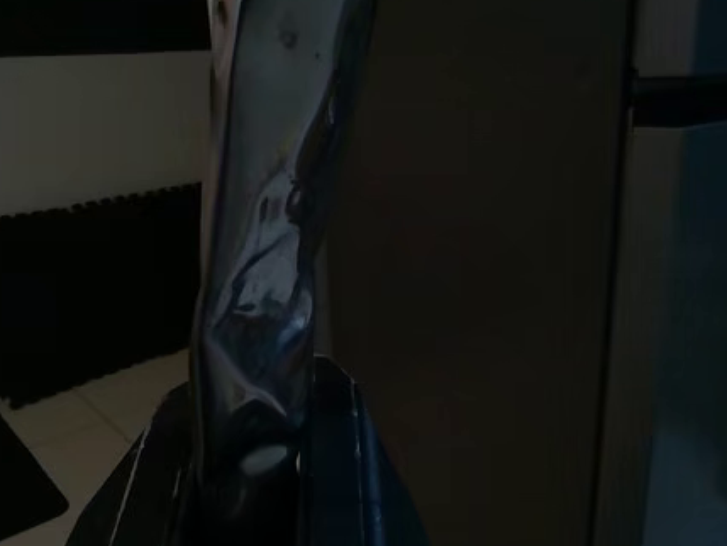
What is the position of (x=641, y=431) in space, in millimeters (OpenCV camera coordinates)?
(256, 146, 632)

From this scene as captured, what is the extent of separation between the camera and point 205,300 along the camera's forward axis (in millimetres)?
69

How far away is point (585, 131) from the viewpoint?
614 mm

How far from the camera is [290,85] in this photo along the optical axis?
0.07 m

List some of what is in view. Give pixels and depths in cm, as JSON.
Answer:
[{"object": "shiny pole", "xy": [285, 182], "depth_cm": 7.0}]

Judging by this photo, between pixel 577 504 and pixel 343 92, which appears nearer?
pixel 343 92

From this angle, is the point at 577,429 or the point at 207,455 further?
the point at 577,429

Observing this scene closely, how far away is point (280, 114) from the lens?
70 millimetres

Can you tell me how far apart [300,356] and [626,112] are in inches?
22.91

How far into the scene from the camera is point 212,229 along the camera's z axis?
69mm

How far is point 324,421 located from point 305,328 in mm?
12

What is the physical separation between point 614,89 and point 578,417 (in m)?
0.31

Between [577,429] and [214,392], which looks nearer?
[214,392]

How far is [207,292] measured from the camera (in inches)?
2.71

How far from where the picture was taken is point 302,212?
0.07 meters

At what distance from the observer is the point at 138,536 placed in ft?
0.21

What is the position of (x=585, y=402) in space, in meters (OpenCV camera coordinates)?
(0.216, 0.126, 0.669)
